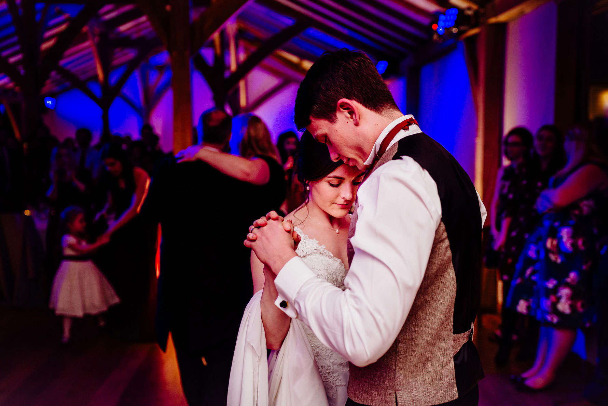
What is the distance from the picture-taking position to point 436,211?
765 millimetres

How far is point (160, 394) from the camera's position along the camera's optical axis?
264 cm

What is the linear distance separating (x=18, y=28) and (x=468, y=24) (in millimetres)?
5709

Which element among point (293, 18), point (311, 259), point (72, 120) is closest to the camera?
point (311, 259)

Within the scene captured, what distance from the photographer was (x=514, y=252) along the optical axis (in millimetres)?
3098

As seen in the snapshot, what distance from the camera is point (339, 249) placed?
1520 mm

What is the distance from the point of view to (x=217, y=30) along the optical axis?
12.9 feet

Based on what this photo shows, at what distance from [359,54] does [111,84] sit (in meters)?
13.0

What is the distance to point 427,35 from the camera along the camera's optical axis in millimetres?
5617

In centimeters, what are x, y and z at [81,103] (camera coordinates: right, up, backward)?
(-642, 285, -1238)

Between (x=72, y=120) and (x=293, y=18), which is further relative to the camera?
(x=72, y=120)

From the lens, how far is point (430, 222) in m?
0.75

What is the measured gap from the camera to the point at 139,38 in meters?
9.52

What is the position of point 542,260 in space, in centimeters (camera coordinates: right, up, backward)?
(147, -35, -264)

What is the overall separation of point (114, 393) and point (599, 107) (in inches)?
169

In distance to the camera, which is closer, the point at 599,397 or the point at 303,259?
the point at 303,259

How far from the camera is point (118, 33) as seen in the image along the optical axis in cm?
941

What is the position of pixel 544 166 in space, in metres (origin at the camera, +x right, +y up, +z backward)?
(1.71, 0.26, -3.05)

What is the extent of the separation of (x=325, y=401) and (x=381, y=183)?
760mm

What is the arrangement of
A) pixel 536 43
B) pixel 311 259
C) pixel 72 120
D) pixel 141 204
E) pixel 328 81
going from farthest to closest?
pixel 72 120, pixel 536 43, pixel 141 204, pixel 311 259, pixel 328 81

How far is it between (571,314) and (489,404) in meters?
0.72

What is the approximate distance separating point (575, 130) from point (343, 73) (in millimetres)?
2174

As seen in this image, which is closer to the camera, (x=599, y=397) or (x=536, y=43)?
(x=599, y=397)
